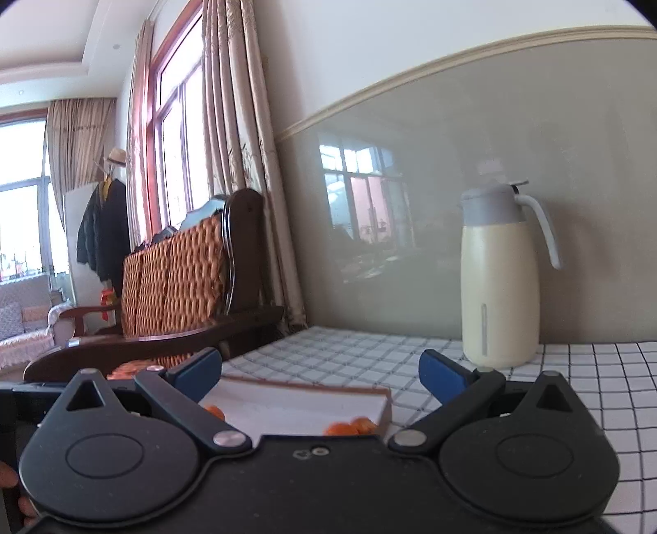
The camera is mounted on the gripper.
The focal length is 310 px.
[request] Checking: how far is the tray near (300, 405) from my camera right now? Tell me briefly.
[reply] Depth: 380 mm.
[request] Which one's nearer, point (155, 236) or the grey lid near (490, 208)? Tell me briefly.
[reply] The grey lid near (490, 208) is closer to the camera.
[request] Which is closer to where the photo was taken from, point (571, 231) or point (349, 339)? Tell me briefly.
[reply] Point (571, 231) is in front.
